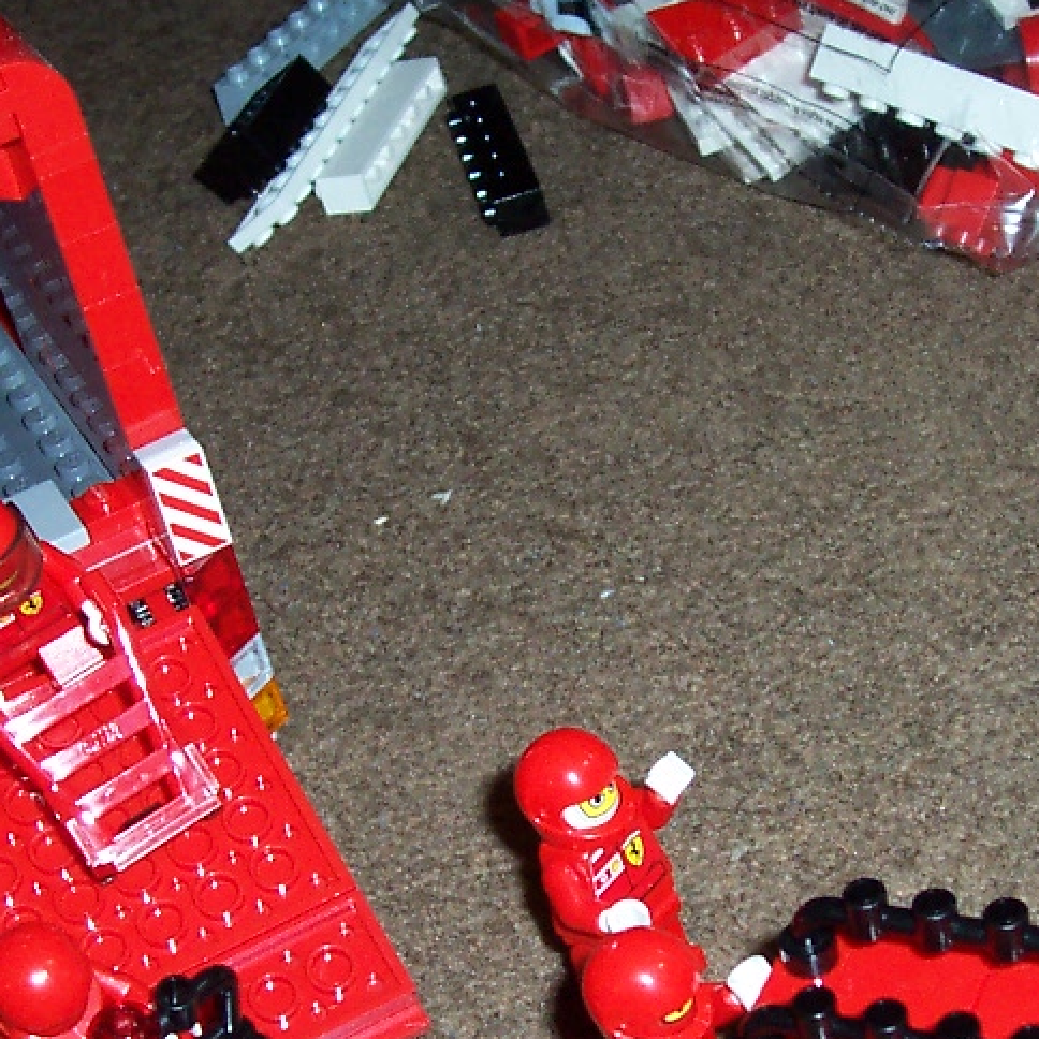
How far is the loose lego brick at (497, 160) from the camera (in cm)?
54.5
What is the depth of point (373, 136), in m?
0.56
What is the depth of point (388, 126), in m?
0.56
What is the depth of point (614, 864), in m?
0.34
